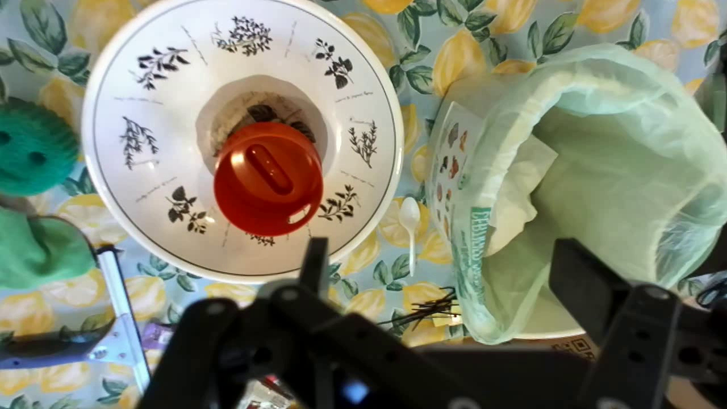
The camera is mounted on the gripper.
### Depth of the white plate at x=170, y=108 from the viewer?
46.2 cm

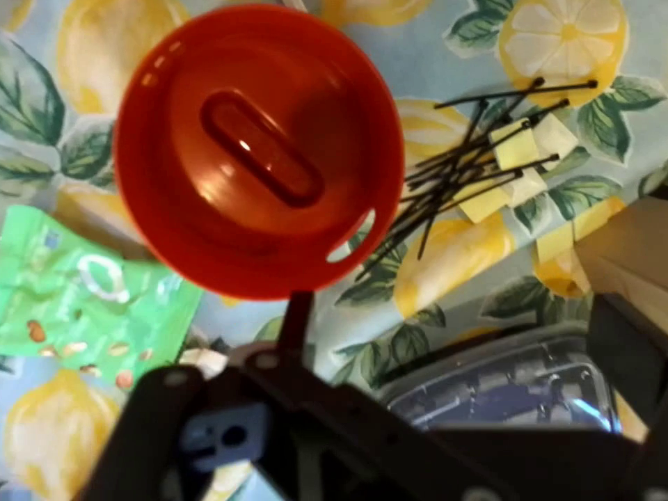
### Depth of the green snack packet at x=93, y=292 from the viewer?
26.2 cm

